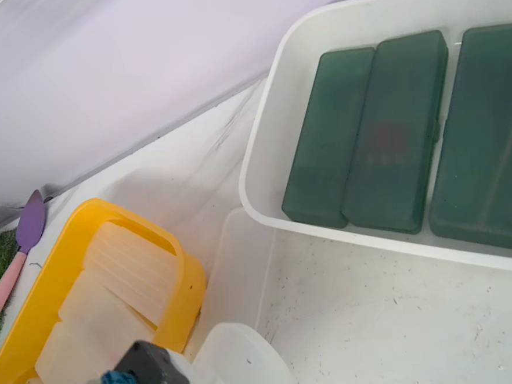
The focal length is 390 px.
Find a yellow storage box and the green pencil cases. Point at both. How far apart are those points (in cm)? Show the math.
Yellow storage box: pixel (193, 280), depth ≈ 44.1 cm
Green pencil cases: pixel (483, 133), depth ≈ 34.2 cm
Offset across the image ≈ 30.0 cm
Depth offset = 44.1 − 34.2 = 9.9 cm
Distance = √(offset across the image² + depth offset²) = √(30.0² + 9.9²) = 31.6 cm
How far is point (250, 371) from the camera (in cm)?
28.5
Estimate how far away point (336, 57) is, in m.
0.46
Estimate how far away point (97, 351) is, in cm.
50.4
